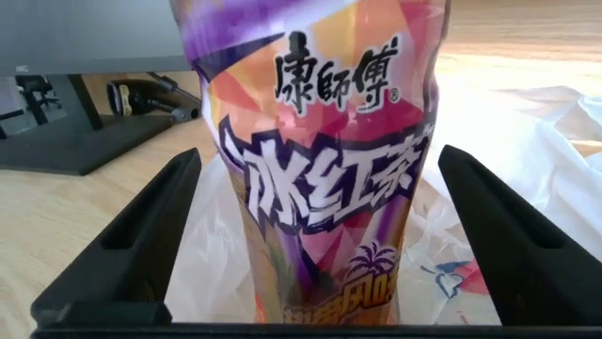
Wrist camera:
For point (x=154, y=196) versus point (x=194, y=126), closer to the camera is point (x=154, y=196).
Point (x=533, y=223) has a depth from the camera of 8.1 centimetres.
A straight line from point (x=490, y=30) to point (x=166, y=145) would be 40.0 centimetres long.
